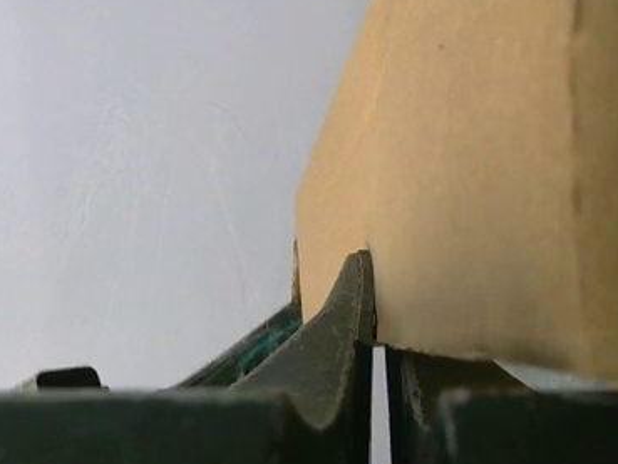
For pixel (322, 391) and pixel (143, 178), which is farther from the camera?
Pixel (143, 178)

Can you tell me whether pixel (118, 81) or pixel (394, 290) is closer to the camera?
Pixel (394, 290)

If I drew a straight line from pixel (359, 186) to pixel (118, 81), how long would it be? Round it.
65 cm

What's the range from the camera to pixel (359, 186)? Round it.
15 cm

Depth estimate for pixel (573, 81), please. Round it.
6 cm

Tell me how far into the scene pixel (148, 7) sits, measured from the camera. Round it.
76 cm

